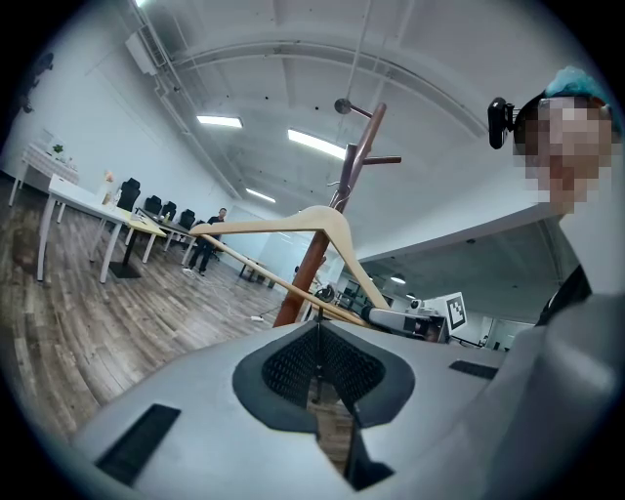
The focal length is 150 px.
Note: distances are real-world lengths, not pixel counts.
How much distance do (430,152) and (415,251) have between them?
165.8cm

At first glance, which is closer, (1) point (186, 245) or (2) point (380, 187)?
(2) point (380, 187)

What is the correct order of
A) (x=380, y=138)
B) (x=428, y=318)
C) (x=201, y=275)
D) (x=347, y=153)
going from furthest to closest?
(x=201, y=275) → (x=380, y=138) → (x=347, y=153) → (x=428, y=318)

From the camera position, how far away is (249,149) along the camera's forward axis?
3680 mm

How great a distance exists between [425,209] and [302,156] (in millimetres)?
2953

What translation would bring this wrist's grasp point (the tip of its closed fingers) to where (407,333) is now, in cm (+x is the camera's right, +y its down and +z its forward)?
(12.8, 6.9, 6.6)

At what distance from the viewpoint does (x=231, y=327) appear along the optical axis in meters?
1.684

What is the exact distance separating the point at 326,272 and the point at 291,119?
4510 millimetres

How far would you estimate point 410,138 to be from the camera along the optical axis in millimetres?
1745

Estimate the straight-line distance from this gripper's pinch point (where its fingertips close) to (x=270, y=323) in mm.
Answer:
2725

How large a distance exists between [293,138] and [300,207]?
150.71 inches

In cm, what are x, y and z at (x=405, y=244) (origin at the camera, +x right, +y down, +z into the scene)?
(150.9, -7.7, 220.5)

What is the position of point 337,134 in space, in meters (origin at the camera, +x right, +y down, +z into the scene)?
(0.429, -2.132, 2.305)

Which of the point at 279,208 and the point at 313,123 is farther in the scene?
the point at 279,208

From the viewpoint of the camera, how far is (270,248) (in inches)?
203.91

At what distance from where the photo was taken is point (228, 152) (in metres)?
3.804

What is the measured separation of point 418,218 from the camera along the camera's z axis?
2161 mm

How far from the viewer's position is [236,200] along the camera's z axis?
572.4cm

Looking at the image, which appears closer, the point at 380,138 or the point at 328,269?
the point at 380,138

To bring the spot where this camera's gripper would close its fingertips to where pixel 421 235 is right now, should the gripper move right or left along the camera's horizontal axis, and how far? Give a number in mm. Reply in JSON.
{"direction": "right", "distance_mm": 1547}

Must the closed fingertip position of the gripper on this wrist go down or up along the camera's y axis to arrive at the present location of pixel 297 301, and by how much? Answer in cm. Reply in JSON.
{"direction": "down", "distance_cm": 3.8}

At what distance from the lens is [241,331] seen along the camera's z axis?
172.4 centimetres

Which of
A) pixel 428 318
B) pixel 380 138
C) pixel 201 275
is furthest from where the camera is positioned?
pixel 201 275

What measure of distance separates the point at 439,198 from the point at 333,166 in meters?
2.366

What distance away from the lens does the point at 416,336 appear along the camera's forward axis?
171 millimetres

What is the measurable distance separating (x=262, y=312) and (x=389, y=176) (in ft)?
12.389

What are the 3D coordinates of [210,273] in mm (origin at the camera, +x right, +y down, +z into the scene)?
(-2574, 613, 3198)
